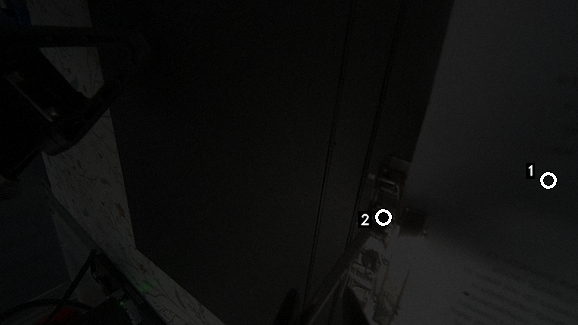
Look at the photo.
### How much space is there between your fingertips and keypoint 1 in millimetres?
91

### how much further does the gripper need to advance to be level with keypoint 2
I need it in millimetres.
32

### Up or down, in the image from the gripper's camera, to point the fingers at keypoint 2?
up

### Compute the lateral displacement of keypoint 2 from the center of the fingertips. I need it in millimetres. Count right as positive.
32

